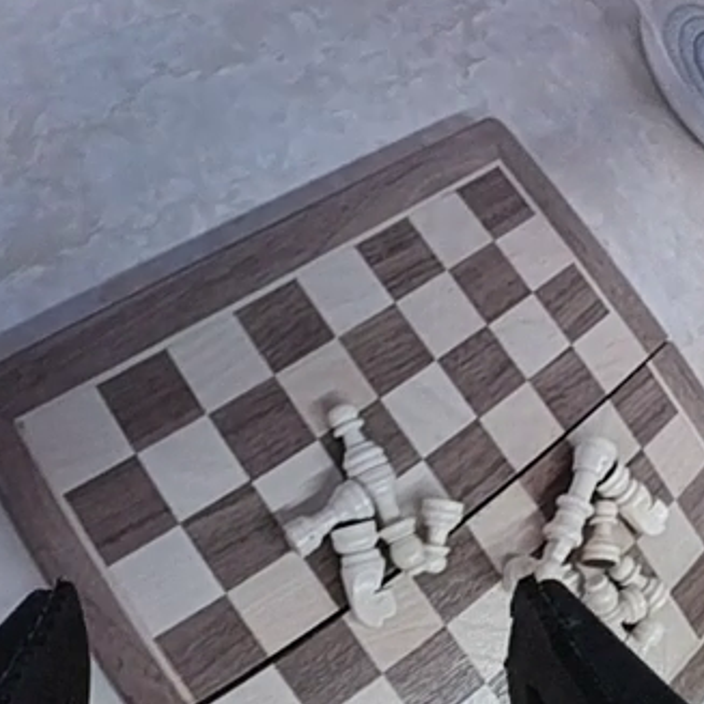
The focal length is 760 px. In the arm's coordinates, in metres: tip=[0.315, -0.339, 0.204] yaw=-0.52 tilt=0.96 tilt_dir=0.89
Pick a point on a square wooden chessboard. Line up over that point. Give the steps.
Square wooden chessboard: pixel (435, 291)
Going straight down, the gripper lands at: (189, 620)
Error right in the image: about 0.103 m
Error up in the image: about 0.133 m
Image right, in the arm's axes = (cos(yaw), sin(yaw)) = (cos(-0.52), sin(-0.52)) = (0.868, -0.497)
Image up, in the arm's axes = (-sin(yaw), cos(yaw)) = (0.497, 0.868)
Move = error right * image right + error up * image up = 0.103 * (0.868, -0.497) + 0.133 * (0.497, 0.868) = (0.156, 0.064) m
Goal = tip + move = (0.315, -0.339) + (0.156, 0.064) = (0.471, -0.275) m
Length of the move = sqrt(0.156^2 + 0.064^2) = 0.169 m
Already lined up (within 0.02 m)? 0.169 >= 0.02, so no
